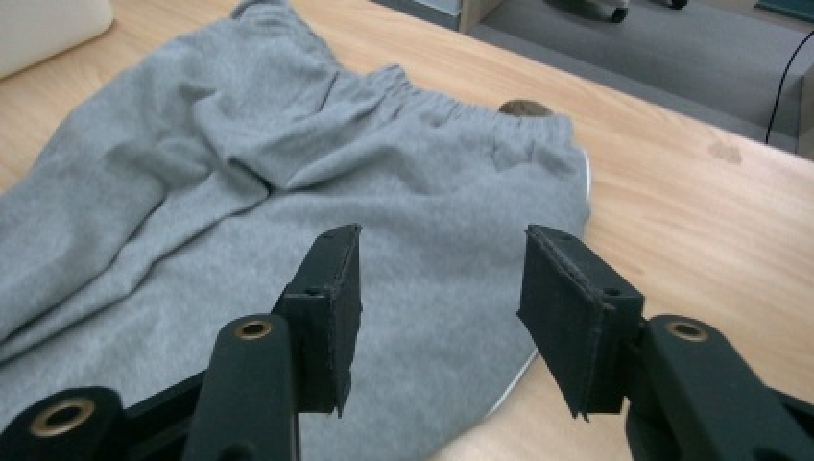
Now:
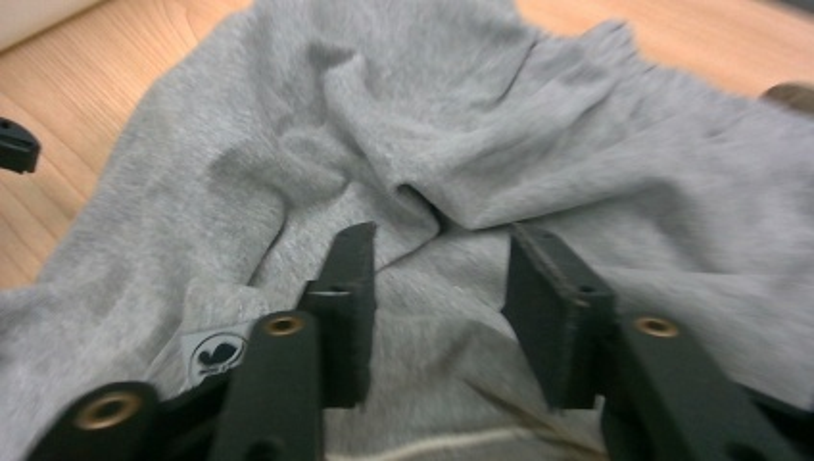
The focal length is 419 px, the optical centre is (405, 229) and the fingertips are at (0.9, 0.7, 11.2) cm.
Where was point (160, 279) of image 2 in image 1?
[69, 224]
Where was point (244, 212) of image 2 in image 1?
[131, 185]
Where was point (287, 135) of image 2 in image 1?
[164, 141]
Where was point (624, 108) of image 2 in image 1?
[387, 113]
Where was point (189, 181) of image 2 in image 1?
[90, 164]
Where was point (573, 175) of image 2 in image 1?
[345, 150]
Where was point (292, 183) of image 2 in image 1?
[166, 169]
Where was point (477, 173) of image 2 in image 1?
[284, 153]
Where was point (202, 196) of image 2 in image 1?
[100, 173]
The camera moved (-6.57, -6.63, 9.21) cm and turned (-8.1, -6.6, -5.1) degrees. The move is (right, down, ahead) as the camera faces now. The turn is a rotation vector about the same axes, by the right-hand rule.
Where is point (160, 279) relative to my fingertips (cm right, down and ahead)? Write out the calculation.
Same point in image 1: (69, 224)
Lens distortion: small
Corrected for the turn = (69, 224) rotated by (8.1, 6.6, 5.1) degrees = (142, 141)
Shift in y = 141 - 279 = -138 px
Pixels from centre = 141 - 229 = -88 px
Depth = (focal length · move down - pixels from centre · move ahead) / shift = (419 · (-6.63) - (-88) · 9.21) / (-138) = (-2777.97 - (-810.48)) / (-138) = -1967.49 / (-138) = 14.3 cm
Right of the camera = (x - centre x) · depth / focal length = (160 - 405) · 14.3 / 419 = -8.4 cm
Down from the camera = (y - centre y) · depth / focal length = (279 - 229) · 14.3 / 419 = 1.7 cm
From the fingertips = (right, down, depth) - fingertips = (-8.4, 1.7, 14.3) - (0.9, 0.7, 11.2) = (-9.3, 1.0, 3.1) cm
If I closed now, would that point be between the fingertips? no
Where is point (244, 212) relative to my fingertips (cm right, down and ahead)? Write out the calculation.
Same point in image 1: (131, 185)
Lens distortion: small
Corrected for the turn = (131, 185) rotated by (8.1, 6.6, 5.1) degrees = (196, 107)
Shift in y = 107 - 212 = -105 px
Pixels from centre = 107 - 229 = -122 px
Depth = (focal length · move down - pixels from centre · move ahead) / shift = (419 · (-6.63) - (-122) · 9.21) / (-105) = (-2777.97 - (-1123.62)) / (-105) = -1654.35 / (-105) = 15.8 cm
Right of the camera = (x - centre x) · depth / focal length = (244 - 405) · 15.8 / 419 = -6.1 cm
Down from the camera = (y - centre y) · depth / focal length = (212 - 229) · 15.8 / 419 = -0.6 cm
From the fingertips = (right, down, depth) - fingertips = (-6.1, -0.6, 15.8) - (0.9, 0.7, 11.2) = (-7.0, -1.3, 4.6) cm
If I closed now, would that point be between the fingertips? no
